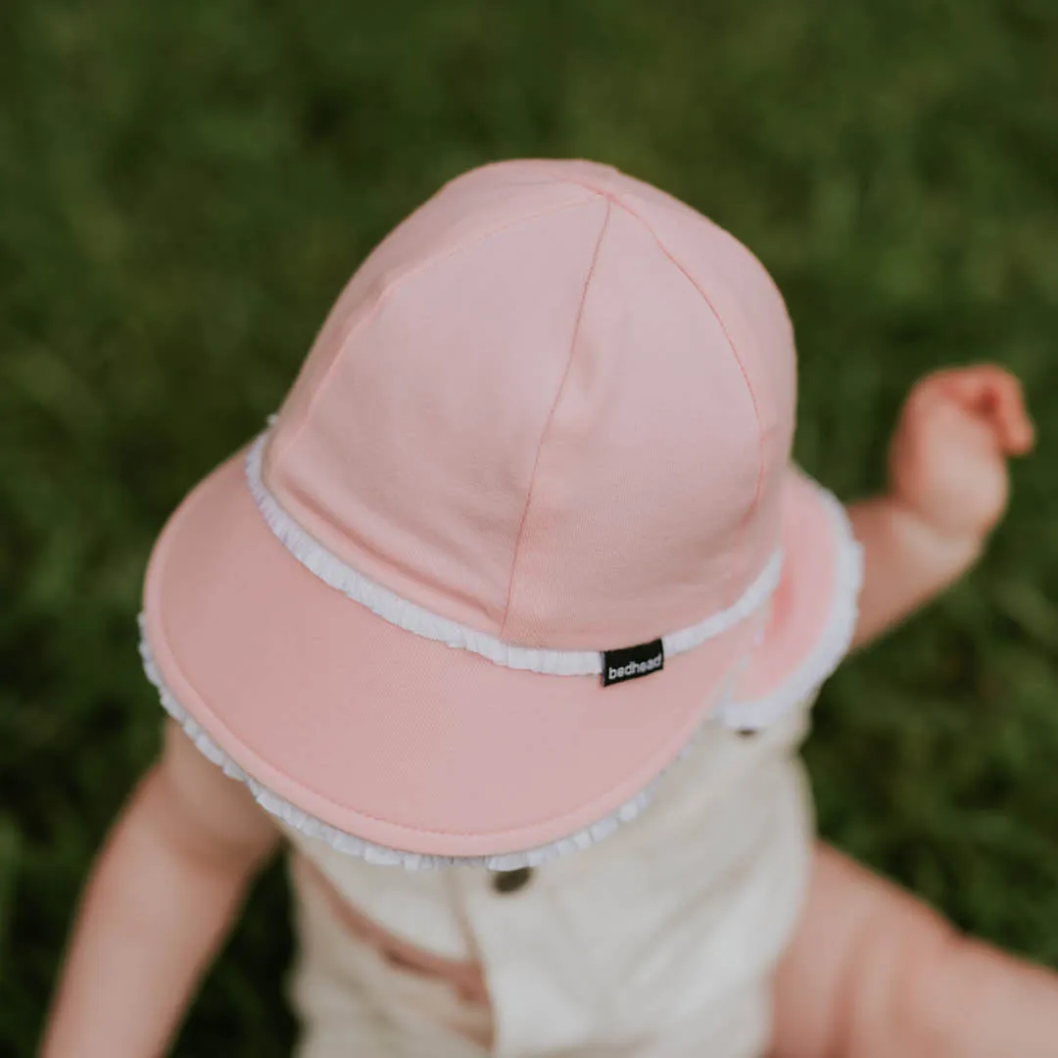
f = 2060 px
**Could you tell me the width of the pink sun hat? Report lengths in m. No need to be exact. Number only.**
0.17

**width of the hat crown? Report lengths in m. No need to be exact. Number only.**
0.15

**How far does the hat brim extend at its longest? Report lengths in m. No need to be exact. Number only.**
0.19

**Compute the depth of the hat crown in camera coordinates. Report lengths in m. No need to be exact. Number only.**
0.57

